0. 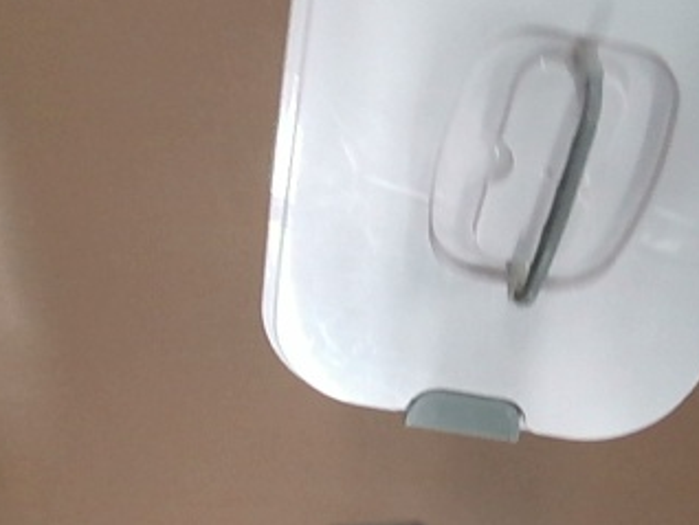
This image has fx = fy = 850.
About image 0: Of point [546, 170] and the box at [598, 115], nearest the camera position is the box at [598, 115].
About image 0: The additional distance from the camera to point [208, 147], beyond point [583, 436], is 0.10 m.
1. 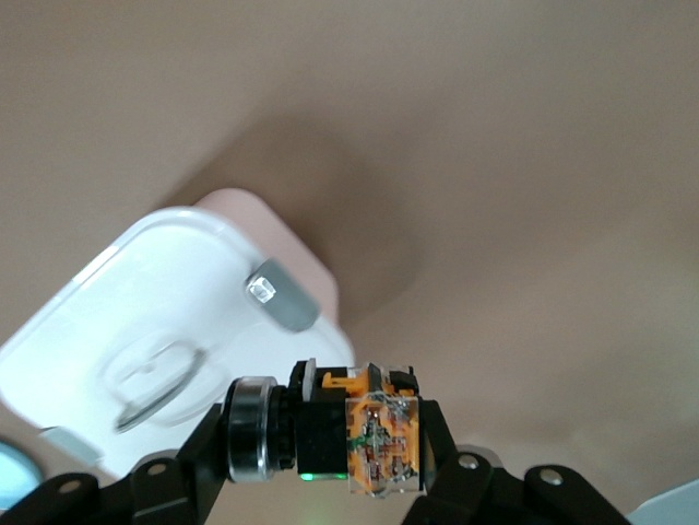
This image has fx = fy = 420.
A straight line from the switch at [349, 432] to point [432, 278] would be 0.38 m long.
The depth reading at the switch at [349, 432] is 0.13 m.
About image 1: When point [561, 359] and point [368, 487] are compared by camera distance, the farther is point [561, 359].
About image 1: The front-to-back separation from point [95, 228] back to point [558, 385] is 0.08 m.
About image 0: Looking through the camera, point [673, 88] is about 0.35 m away.
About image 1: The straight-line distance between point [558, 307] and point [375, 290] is 0.22 m.
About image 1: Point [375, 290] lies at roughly 0.52 m from the camera.
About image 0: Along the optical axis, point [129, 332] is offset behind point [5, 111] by 0.10 m.
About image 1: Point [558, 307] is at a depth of 0.51 m.
